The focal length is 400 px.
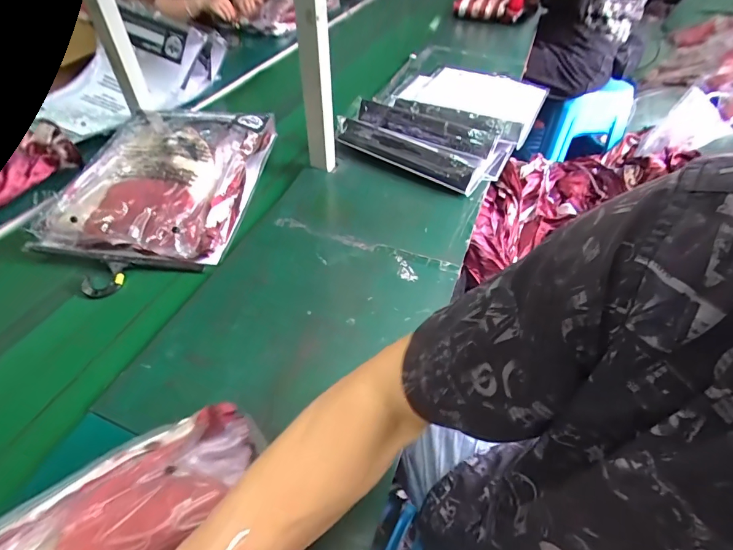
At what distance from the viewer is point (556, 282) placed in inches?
8.37

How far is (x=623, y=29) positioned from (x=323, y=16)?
1.196 meters

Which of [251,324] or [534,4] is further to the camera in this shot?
[534,4]

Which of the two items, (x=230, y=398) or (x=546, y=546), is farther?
(x=230, y=398)

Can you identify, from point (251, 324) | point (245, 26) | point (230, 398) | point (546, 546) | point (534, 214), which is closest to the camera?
point (546, 546)

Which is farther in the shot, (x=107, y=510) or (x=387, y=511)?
(x=387, y=511)

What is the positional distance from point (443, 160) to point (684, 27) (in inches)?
85.61

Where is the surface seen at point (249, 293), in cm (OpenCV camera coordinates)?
(-17.1, 2.7, 58.4)

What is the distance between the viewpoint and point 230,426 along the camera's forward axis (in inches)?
15.04

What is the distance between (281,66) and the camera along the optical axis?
43.04 inches

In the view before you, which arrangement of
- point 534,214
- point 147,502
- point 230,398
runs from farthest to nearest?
point 534,214 → point 230,398 → point 147,502

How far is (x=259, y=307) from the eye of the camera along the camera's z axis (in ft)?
1.858

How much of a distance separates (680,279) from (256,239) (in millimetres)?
589

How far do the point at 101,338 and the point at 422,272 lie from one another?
465mm

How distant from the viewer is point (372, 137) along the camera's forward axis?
2.613 ft

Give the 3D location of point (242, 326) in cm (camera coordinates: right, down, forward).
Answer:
(-17.0, 7.1, 54.5)

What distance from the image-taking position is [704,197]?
0.170m

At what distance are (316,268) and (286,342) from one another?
139mm

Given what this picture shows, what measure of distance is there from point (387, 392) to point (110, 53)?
2.878 feet

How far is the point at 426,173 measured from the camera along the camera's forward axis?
76.5cm

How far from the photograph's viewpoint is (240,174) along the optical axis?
735 millimetres

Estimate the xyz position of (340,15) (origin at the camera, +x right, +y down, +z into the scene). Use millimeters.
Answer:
(-114, -1131, 1733)

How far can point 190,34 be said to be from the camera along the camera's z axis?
0.959 m
